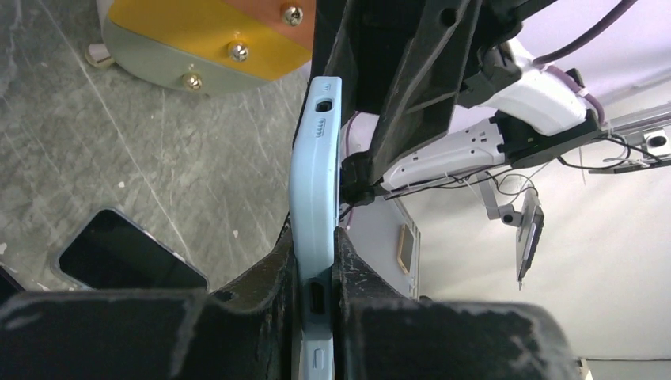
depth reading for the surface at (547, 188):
105.3 centimetres.
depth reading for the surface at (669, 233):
112.6 centimetres.
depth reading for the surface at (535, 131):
46.8 centimetres.
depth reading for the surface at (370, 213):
87.7 centimetres.
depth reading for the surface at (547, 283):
139.5 centimetres.
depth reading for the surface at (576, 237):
119.9 centimetres.
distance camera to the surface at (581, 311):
148.1 centimetres.
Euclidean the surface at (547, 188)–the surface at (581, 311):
80.6 centimetres.
